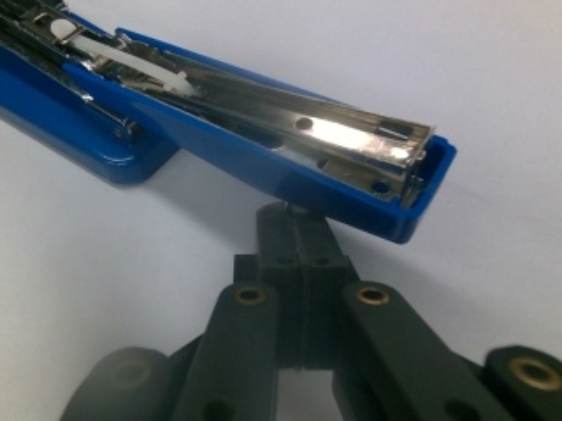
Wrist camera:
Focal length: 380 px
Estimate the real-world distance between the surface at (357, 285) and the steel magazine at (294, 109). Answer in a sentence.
From the surface at (357, 285) to the steel magazine at (294, 109) it is 4.0 cm.
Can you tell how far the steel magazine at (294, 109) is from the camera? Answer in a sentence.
The camera is separated from the steel magazine at (294, 109) by 8.6 cm.
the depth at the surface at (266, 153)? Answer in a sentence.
The camera is separated from the surface at (266, 153) by 7.9 cm.
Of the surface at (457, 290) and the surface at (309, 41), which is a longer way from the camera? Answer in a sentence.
As for the surface at (457, 290) and the surface at (309, 41), the farther away is the surface at (309, 41).
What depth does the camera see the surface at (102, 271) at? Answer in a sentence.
Measured from the camera, the surface at (102, 271) is 11.2 cm away.
